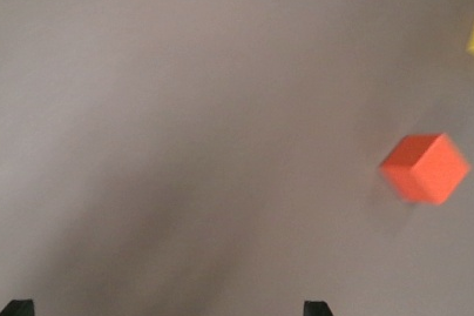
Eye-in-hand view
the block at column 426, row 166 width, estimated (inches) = 2.9
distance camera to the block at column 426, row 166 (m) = 0.432
